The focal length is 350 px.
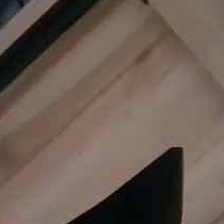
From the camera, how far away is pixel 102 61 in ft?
1.115

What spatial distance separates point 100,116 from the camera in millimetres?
349

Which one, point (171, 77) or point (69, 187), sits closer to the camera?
point (171, 77)

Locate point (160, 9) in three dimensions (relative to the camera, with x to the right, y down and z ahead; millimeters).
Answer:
(40, -83, 281)

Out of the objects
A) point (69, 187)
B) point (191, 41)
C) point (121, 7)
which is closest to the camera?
point (191, 41)

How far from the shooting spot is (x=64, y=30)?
337mm

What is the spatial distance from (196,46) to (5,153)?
0.215 metres

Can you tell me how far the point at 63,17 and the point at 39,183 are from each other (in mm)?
165

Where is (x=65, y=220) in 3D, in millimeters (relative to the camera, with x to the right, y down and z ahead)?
(-45, 110, 374)

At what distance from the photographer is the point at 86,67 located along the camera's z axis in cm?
34.3

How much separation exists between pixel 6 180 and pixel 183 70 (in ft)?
0.677

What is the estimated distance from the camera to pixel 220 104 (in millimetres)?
327

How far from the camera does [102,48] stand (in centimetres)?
33.7

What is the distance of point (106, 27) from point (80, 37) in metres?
0.026

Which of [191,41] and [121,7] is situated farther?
[121,7]

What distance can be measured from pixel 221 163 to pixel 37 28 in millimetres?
216

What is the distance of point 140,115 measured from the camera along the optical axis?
1.124ft

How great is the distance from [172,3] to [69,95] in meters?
0.134

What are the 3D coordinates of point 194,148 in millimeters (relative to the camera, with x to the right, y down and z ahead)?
(82, 37, 339)

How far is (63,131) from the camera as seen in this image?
1.175 ft

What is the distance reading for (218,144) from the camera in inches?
13.15

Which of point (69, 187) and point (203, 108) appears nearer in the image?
point (203, 108)

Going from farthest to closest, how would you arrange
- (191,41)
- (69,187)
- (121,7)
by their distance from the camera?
(69,187) → (121,7) → (191,41)
